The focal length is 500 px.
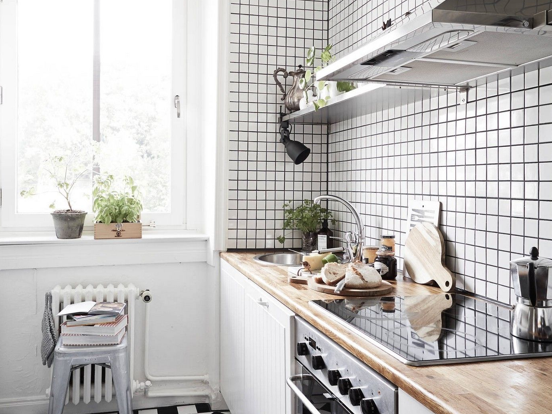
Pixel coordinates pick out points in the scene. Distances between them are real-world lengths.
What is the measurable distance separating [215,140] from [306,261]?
890 mm

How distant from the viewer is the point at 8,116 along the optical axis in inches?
105

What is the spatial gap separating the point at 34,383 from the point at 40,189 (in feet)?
3.40

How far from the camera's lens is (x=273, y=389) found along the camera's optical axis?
1804mm

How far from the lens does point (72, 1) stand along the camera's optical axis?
110 inches

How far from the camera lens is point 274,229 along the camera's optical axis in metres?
2.76

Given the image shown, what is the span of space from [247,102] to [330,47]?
0.52 meters

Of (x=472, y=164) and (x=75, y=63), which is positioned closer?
(x=472, y=164)

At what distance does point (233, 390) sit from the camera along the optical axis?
2.48 metres

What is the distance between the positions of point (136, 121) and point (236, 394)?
63.3 inches

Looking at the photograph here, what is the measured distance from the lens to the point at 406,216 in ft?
6.78

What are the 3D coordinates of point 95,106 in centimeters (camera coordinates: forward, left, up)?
(284, 105, 58)

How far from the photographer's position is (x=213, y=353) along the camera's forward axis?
282 centimetres

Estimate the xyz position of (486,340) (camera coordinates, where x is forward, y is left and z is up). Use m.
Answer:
(1.23, -0.49, -0.31)

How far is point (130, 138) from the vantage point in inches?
114

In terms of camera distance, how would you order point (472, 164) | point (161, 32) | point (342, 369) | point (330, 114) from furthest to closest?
point (161, 32)
point (330, 114)
point (472, 164)
point (342, 369)

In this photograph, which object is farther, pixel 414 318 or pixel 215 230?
pixel 215 230

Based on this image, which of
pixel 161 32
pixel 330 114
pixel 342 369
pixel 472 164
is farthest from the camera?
pixel 161 32

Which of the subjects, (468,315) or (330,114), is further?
(330,114)

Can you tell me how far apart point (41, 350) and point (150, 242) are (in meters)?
0.78

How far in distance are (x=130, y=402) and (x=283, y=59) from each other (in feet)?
6.23

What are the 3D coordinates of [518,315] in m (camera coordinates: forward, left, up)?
(1.24, -0.57, -0.25)

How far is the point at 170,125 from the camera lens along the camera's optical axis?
9.66ft
